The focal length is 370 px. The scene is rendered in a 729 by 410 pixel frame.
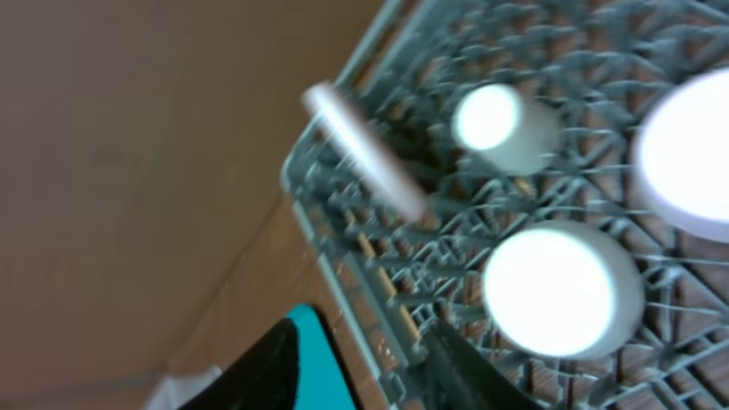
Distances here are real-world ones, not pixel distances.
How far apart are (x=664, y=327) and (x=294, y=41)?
0.518 meters

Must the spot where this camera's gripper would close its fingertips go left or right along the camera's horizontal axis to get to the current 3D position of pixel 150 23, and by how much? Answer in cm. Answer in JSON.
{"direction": "left", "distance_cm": 24.1}

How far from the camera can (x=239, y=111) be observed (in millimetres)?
556

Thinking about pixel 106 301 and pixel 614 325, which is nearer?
pixel 614 325

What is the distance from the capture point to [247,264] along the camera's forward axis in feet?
2.587

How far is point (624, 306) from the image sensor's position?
0.260 metres

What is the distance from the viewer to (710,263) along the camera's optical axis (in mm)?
285

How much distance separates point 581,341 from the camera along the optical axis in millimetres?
263

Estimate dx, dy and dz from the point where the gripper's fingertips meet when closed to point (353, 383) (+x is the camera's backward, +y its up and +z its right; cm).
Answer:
(-44.0, -22.6, -1.1)

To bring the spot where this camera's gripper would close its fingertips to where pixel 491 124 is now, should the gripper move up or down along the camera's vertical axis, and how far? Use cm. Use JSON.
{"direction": "up", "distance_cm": 10.2}

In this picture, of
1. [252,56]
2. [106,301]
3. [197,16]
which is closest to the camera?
[197,16]

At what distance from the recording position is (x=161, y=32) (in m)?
0.432

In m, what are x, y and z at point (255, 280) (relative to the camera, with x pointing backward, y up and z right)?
(-0.758, -0.159, -0.216)

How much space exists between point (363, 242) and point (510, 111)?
0.938 ft

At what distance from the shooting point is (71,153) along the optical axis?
48.6 cm

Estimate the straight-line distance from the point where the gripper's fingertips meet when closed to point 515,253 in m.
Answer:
0.246

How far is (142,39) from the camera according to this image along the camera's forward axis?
0.428 metres

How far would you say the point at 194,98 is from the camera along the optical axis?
0.509 metres

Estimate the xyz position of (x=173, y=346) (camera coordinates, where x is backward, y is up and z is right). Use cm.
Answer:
(-100.0, -39.1, -51.1)

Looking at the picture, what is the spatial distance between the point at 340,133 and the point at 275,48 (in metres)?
0.265

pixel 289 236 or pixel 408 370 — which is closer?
pixel 408 370

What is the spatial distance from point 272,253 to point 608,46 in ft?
2.000

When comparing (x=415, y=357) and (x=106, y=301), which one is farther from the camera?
(x=106, y=301)

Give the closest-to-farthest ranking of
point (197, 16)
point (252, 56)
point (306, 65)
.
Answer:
point (197, 16), point (252, 56), point (306, 65)

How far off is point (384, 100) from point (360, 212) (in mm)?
167

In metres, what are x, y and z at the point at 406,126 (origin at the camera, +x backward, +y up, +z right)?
(-0.504, 0.104, 0.061)

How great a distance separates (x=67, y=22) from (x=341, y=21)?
1.052ft
